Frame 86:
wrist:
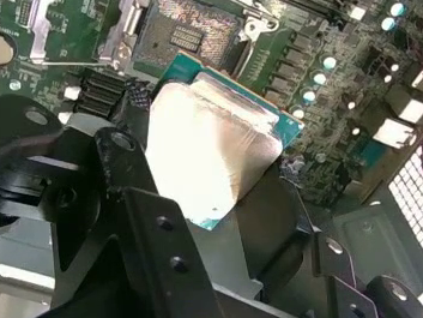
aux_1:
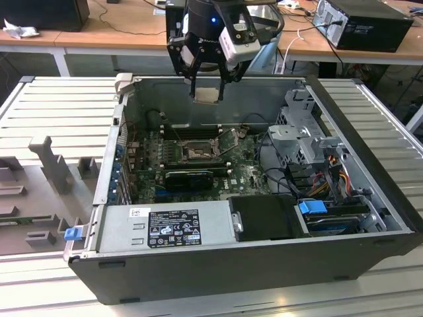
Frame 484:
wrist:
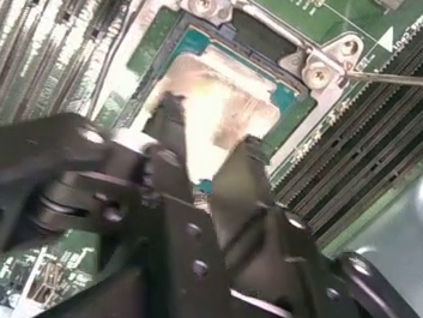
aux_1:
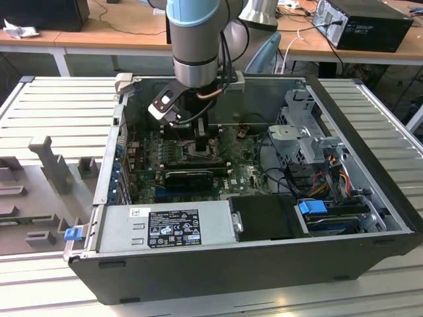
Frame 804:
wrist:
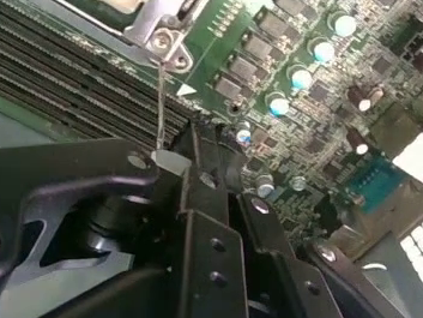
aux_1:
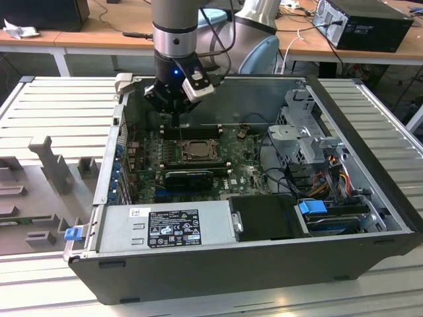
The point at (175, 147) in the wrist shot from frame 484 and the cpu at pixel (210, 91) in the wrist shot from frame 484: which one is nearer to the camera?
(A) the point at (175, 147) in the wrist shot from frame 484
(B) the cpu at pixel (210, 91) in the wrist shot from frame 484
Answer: (A)
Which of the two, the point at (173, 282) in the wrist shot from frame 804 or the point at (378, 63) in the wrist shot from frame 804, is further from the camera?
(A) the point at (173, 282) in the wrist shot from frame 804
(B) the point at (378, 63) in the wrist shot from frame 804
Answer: (B)
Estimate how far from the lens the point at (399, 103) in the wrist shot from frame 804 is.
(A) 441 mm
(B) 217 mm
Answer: (B)
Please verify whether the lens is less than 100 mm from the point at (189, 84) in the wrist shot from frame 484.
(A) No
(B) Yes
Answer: (A)
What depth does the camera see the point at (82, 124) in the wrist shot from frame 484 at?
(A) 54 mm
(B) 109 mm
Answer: (B)
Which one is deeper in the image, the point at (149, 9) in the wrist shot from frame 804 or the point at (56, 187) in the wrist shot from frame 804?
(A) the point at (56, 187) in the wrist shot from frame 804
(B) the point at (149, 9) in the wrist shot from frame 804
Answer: (B)
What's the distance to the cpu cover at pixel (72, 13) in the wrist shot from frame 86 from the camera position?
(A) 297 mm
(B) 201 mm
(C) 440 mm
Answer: (A)
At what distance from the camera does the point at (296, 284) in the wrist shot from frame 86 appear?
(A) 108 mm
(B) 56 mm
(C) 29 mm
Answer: (A)
